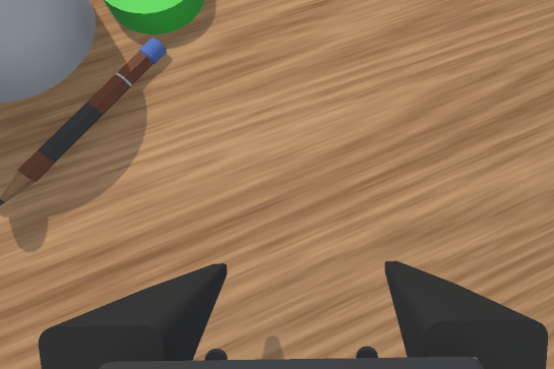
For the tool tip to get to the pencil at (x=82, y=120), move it twelve centimetres to the left, five centimetres up and six centimetres forward.
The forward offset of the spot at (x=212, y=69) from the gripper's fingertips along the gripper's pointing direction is nine centimetres.
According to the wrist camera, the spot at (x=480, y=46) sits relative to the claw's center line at ten centimetres up.
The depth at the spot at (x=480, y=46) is twenty-six centimetres.
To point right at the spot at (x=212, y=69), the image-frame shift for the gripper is up.
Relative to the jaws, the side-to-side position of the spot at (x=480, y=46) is eleven centimetres to the right.
